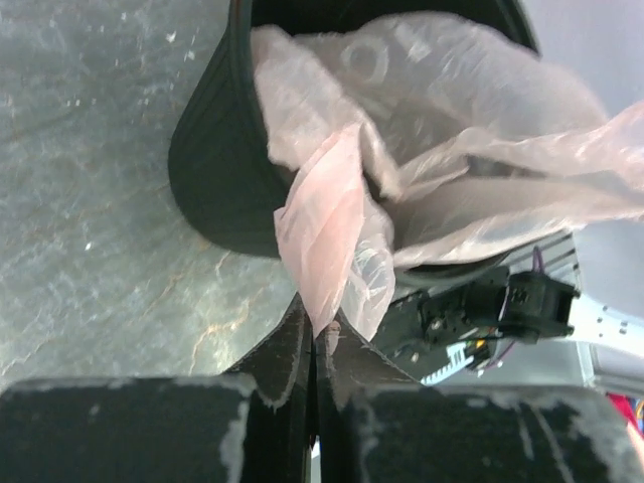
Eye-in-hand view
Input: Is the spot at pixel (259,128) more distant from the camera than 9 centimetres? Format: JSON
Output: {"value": true}
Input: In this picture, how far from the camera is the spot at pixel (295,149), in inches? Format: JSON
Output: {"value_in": 8}
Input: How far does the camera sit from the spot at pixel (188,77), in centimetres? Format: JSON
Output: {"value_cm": 45}
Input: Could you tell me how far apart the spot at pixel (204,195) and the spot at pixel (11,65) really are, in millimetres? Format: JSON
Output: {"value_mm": 209}
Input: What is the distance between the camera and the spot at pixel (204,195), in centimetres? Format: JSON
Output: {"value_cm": 35}
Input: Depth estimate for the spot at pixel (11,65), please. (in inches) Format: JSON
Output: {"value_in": 15}
